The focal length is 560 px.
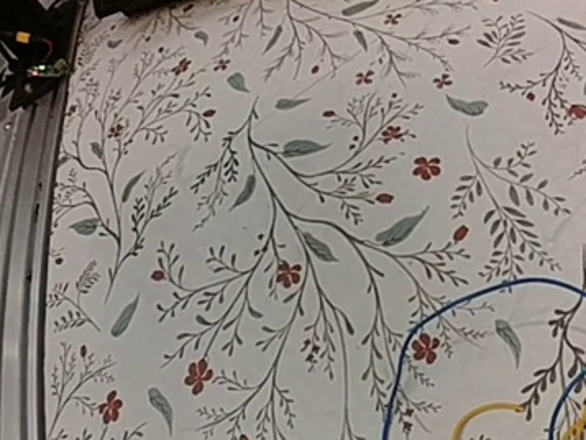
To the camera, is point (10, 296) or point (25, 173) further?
point (25, 173)

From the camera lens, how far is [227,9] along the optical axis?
48.9cm

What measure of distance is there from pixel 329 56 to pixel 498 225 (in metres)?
0.190

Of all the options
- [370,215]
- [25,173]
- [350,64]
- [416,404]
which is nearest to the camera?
[416,404]

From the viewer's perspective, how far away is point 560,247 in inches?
9.67

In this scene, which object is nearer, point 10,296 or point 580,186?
point 580,186

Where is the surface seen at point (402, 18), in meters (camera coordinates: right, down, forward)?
(0.077, -0.146, 0.383)

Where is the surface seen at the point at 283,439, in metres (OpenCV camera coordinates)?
(-0.006, 0.104, 0.252)

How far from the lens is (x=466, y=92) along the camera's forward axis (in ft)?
1.055

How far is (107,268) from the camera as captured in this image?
36.6 centimetres

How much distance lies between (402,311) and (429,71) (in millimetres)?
165

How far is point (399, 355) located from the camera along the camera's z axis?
9.87 inches

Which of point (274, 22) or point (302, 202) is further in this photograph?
point (274, 22)

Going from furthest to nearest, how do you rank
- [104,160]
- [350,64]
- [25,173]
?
[25,173], [104,160], [350,64]

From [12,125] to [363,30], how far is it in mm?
387

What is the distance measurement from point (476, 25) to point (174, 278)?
25.7 centimetres

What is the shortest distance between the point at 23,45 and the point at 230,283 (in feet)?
1.430

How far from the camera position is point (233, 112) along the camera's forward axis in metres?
0.397

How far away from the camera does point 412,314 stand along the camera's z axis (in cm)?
26.0

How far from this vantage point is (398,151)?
12.50 inches

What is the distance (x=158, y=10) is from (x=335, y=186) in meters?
0.344

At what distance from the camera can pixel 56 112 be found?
52.0cm

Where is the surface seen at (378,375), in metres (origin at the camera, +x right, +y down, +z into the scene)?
(0.039, 0.072, 0.251)
